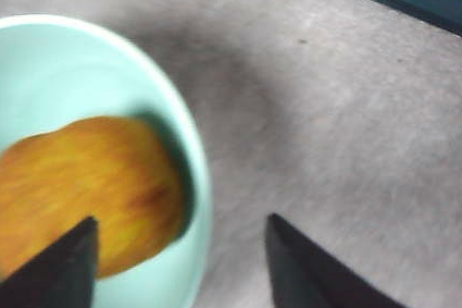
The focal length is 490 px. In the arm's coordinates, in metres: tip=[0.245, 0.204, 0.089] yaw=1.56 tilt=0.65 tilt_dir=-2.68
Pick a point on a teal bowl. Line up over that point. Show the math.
Teal bowl: at (14, 77)
Going straight down, the gripper lands at: (204, 229)
Error right in the image ≈ -0.076 m
Error up in the image ≈ 0.053 m
Image right, in the arm's axes = (cos(yaw), sin(yaw)) = (cos(1.56), sin(1.56)) = (0.011, 1.000)
Image up, in the arm's axes = (-sin(yaw), cos(yaw)) = (-1.000, 0.011)
Move = error right · image right + error up · image up = -0.076 · (0.011, 1.000) + 0.053 · (-1.000, 0.011) = (-0.054, -0.075) m
Goal = tip + move = (0.245, 0.204) + (-0.054, -0.075) = (0.191, 0.129) m
Distance to move = √((-0.054)² + (-0.075)²) = 0.092 m
Lined up before moving (within 0.02 m)? 0.092 ≥ 0.02, so no
